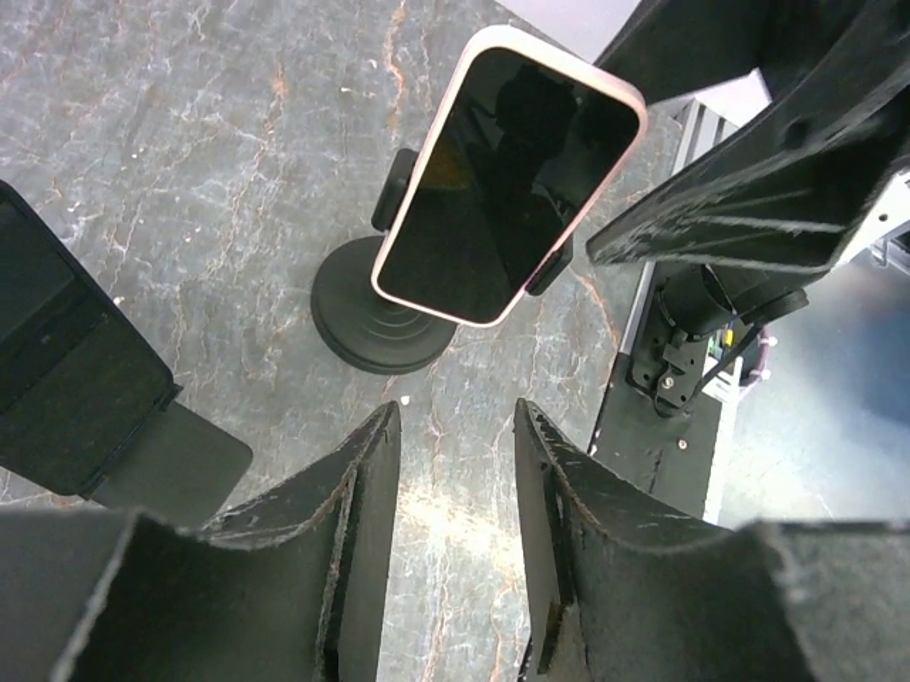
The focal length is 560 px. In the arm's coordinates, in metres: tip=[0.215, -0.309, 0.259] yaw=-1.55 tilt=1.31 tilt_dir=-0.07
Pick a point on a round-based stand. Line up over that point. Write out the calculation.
Round-based stand: at (377, 334)
Spot straight below the gripper: (344, 518)
Error right in the image ≈ 0.012 m
Error up in the image ≈ 0.127 m
Image right, in the arm's axes = (cos(yaw), sin(yaw)) = (cos(-1.55), sin(-1.55)) = (0.021, -1.000)
Image up, in the arm's axes = (-sin(yaw), cos(yaw)) = (1.000, 0.021)
Move = error right × image right + error up × image up = 0.012 × (0.021, -1.000) + 0.127 × (1.000, 0.021) = (0.127, -0.009) m
Goal = tip + move = (0.215, -0.309) + (0.127, -0.009) = (0.342, -0.318) m
Distance to move = √(0.127² + (-0.009)²) = 0.127 m
Lined up already (within 0.02 m)? 0.127 ≥ 0.02, so no
